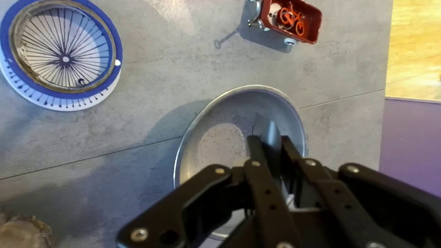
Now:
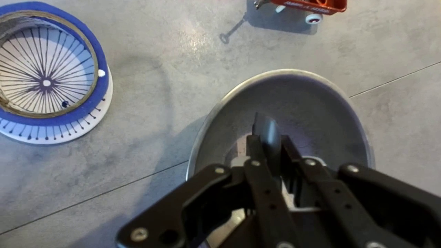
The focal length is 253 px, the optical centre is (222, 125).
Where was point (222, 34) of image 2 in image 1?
[216, 40]
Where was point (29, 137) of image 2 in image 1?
[45, 103]
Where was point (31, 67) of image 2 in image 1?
[54, 43]
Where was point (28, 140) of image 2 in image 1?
[43, 105]
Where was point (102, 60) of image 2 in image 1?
[119, 52]
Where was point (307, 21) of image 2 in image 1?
[285, 42]
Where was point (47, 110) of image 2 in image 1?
[63, 83]
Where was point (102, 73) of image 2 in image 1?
[118, 63]
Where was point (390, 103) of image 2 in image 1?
[331, 117]
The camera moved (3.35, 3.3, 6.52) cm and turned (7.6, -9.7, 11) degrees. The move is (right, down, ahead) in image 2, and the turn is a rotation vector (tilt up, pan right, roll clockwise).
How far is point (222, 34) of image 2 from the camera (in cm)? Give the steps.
Same point in image 1: (216, 40)
Lens distortion: small
Corrected for the turn = (216, 40) rotated by (-7.6, 9.7, -11) degrees = (246, 74)
Parallax in y = 74 − 34 = 40 px
Pixels from centre = 74 − 125 = -51 px
Depth = (focal length × move down − pixels from centre × move ahead) ÷ parallax = (253 × 3.3 − (-51) × 6.52) ÷ 40 = (834.9 − (-332.52)) ÷ 40 = 1167.42 ÷ 40 = 29.2 cm
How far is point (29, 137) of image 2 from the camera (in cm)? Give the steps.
Same point in image 1: (45, 103)
Lens distortion: small
Corrected for the turn = (45, 103) rotated by (-7.6, 9.7, -11) degrees = (104, 164)
Parallax in x = 104 − 29 = 75 px
Pixels from centre = 104 − 222 = -118 px
Depth = (focal length × move right − pixels from centre × move ahead) ÷ parallax = (253 × 3.35 − (-118) × 6.52) ÷ 75 = (847.55 − (-769.36)) ÷ 75 = 1616.91 ÷ 75 = 21.6 cm
